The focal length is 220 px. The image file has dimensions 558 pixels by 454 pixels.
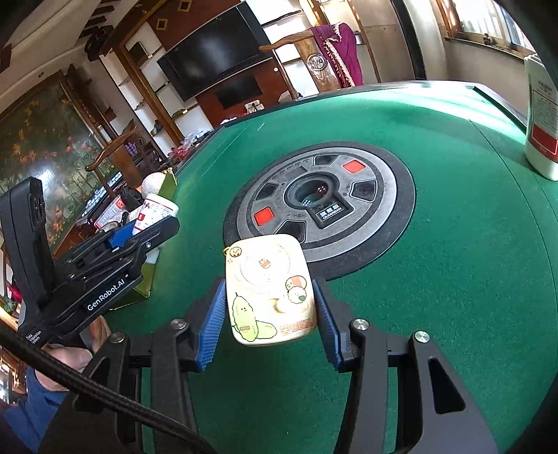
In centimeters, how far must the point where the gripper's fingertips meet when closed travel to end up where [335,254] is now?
7.4

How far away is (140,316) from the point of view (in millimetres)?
228

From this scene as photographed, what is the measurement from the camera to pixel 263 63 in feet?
5.419

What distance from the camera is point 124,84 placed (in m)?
1.927

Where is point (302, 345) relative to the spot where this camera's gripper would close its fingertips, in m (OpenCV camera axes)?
(0.023, 0.045, 0.006)

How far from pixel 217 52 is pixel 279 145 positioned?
2.040 m

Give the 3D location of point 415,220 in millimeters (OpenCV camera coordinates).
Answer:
(130, -8, 157)

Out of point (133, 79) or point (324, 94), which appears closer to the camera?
point (324, 94)

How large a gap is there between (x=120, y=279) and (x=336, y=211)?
0.194m

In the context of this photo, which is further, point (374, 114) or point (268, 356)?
point (374, 114)

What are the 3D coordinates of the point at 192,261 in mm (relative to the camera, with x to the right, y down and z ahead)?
(-93, 39, 254)

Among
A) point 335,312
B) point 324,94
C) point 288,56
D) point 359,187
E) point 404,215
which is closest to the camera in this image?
point 335,312

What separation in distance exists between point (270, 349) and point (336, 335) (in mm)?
90

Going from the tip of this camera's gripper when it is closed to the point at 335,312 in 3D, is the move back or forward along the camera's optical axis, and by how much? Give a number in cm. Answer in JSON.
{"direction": "back", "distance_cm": 4.5}

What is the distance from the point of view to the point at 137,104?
2183mm

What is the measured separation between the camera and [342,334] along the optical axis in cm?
7.1

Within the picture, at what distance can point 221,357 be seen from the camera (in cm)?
15.3

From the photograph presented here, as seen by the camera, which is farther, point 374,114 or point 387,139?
point 374,114

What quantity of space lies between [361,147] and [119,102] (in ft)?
11.742

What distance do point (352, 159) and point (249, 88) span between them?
2190 mm

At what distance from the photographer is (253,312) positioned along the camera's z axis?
10.2 centimetres

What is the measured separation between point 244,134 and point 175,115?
8.174ft

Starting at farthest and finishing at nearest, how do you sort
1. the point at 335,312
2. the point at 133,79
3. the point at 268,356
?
the point at 133,79, the point at 268,356, the point at 335,312

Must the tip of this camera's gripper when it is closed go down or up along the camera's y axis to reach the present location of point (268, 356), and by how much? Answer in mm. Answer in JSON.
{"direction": "down", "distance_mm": 57}

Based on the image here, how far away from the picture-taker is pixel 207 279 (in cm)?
22.2

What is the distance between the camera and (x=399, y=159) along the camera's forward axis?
0.214 meters

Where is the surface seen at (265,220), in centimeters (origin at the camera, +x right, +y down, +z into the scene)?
(-0.3, -1.0, 24.3)
